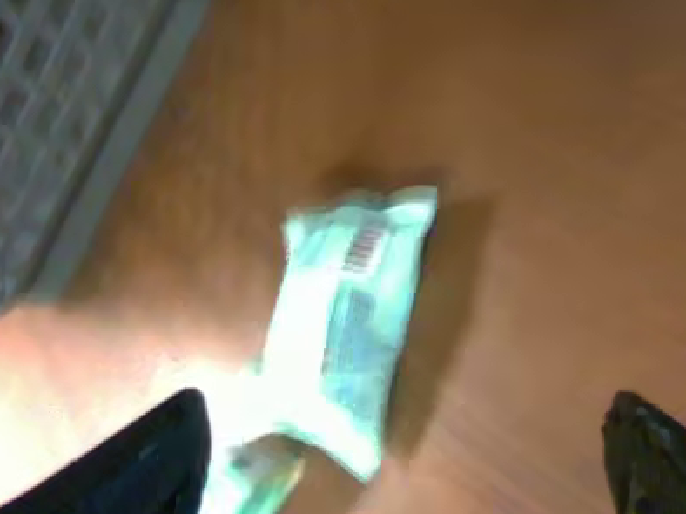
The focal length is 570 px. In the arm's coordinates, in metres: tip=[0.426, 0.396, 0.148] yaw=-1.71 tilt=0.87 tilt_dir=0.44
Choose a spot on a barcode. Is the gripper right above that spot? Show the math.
Barcode: pixel (363, 248)
Spot straight below the gripper: (622, 390)
Offset right in the image ≈ -0.099 m
Offset up in the image ≈ 0.061 m
Image right, in the arm's axes = (cos(yaw), sin(yaw)) = (cos(-1.71), sin(-1.71)) = (-0.139, -0.990)
Image up, in the arm's axes = (-sin(yaw), cos(yaw)) = (0.990, -0.139)
Move = offset right × image right + offset up × image up = -0.099 × (-0.139, -0.990) + 0.061 × (0.990, -0.139) = (0.074, 0.090) m
New position = tip + move = (0.426, 0.396) + (0.074, 0.090) = (0.500, 0.486) m
Distance to move = √(0.074² + 0.090²) = 0.117 m
Lined up (within 0.02 m)? 0.117 ≥ 0.02, so no
